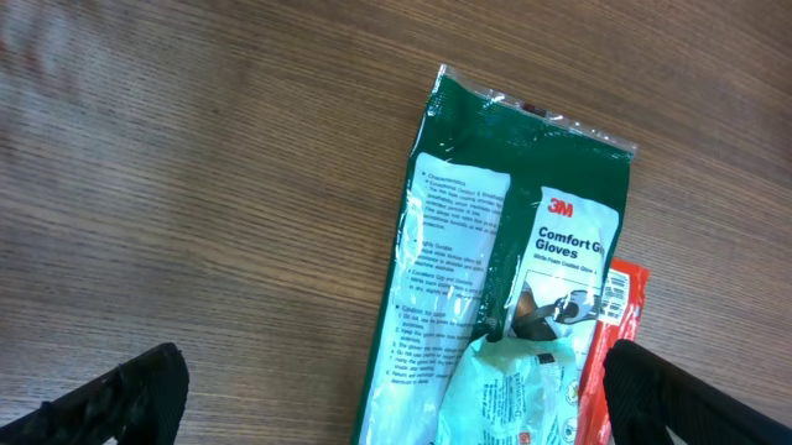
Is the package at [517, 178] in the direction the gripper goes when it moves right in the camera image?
yes
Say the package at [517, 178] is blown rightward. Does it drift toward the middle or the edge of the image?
the edge
